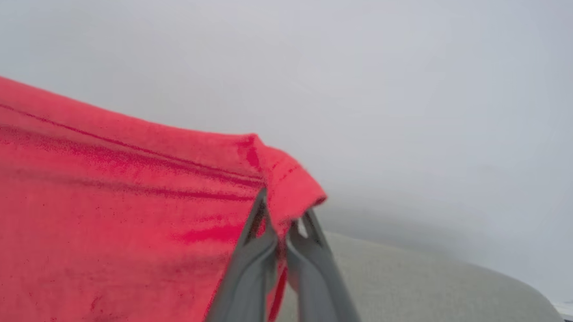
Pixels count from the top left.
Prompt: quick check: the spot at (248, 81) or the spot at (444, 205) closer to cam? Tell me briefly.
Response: The spot at (248, 81) is nearer.

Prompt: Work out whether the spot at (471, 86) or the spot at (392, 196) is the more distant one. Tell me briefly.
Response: The spot at (392, 196) is more distant.

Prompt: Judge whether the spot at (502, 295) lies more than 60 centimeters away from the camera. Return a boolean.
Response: false

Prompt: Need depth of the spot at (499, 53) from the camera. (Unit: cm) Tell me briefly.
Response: The spot at (499, 53) sits about 37.1 centimeters away.

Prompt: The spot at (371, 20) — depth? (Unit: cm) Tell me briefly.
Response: It's about 37.3 centimeters away.

